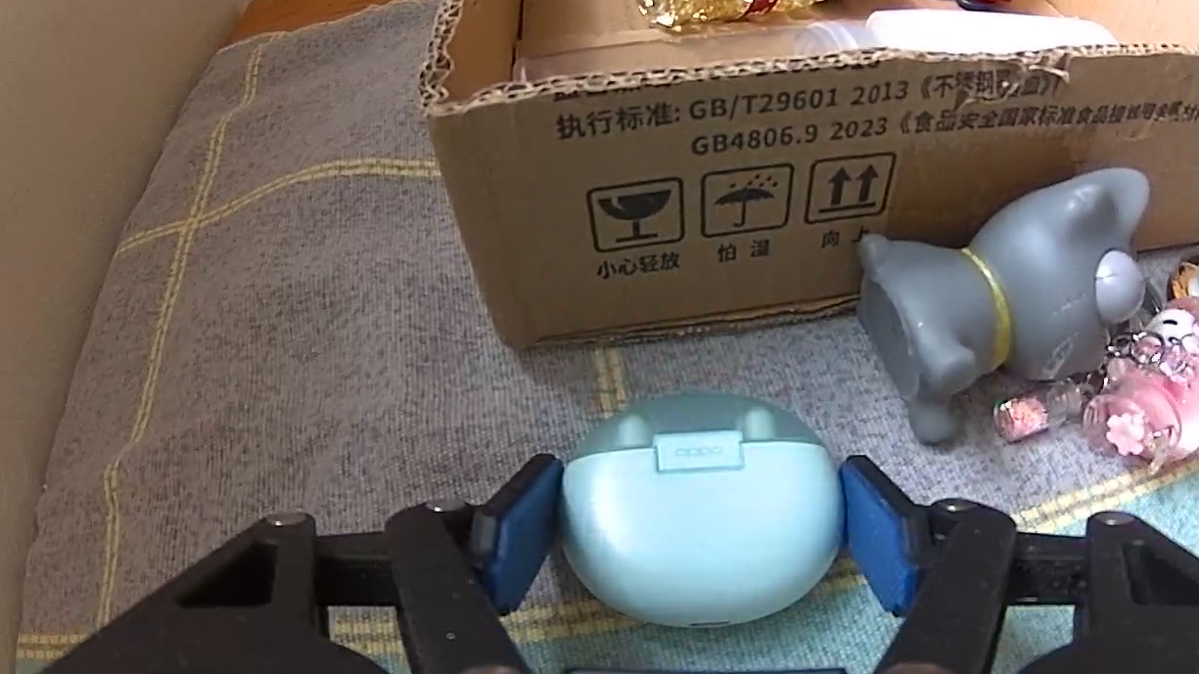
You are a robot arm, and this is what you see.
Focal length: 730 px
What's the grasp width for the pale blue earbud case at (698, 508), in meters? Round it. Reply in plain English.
Edge to edge, the pale blue earbud case at (698, 508) spans 0.05 meters.
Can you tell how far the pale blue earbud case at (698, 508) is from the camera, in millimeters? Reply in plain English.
From the lens, the pale blue earbud case at (698, 508) is about 129 millimeters away.
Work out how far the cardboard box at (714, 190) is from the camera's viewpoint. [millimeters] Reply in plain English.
The range from the camera to the cardboard box at (714, 190) is 153 millimeters.
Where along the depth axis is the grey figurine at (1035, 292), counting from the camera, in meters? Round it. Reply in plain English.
The grey figurine at (1035, 292) lies at roughly 0.15 meters from the camera.
